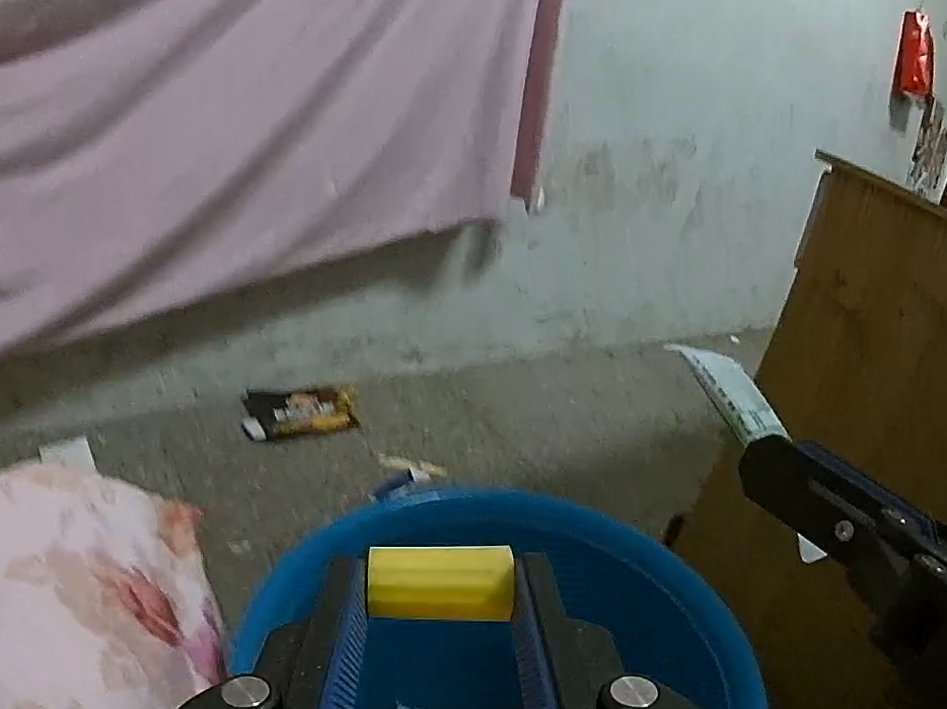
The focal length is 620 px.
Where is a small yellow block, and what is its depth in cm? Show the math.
Position in the image: (439, 583)
Edges: (440, 547), (440, 621)
Apparent size = 621 − 547 = 74 px
Actual size ≈ 1.5 cm
Depth = focal length × actual size / apparent size = 620 × 1.5 / 74 = 12.6 cm
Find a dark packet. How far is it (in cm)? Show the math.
Position in the image: (302, 413)
Edges: (242, 416), (355, 413)
Apparent size = √((355 − 242)² + (416 − 413)²) = 113 px
Actual size ≈ 21.9 cm
Depth = focal length × actual size / apparent size = 620 × 21.9 / 113 = 120.2 cm
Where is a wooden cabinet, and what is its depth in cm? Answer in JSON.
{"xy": [905, 381], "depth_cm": 52.5}
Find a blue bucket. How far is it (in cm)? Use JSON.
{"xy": [652, 583], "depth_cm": 33.8}
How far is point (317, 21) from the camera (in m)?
0.79
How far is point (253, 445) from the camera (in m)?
1.07
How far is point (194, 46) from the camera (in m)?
0.74
